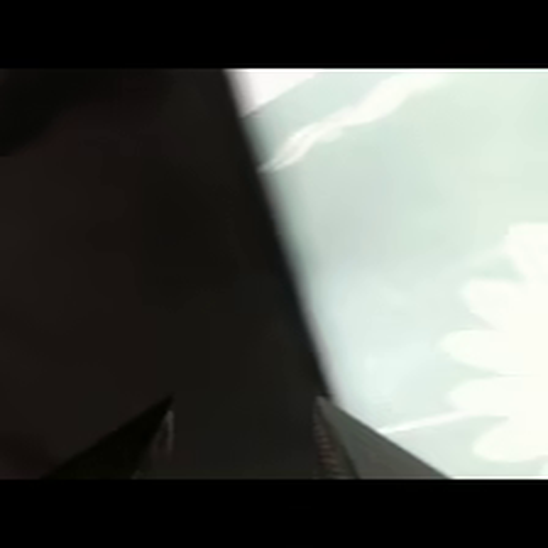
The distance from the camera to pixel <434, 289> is 0.208m.
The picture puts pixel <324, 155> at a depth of 0.210m.
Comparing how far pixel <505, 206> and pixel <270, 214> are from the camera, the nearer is pixel <505, 206>.
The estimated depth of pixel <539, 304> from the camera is 0.193m.
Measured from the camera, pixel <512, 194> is 0.183m away.
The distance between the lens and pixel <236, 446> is 0.278m.
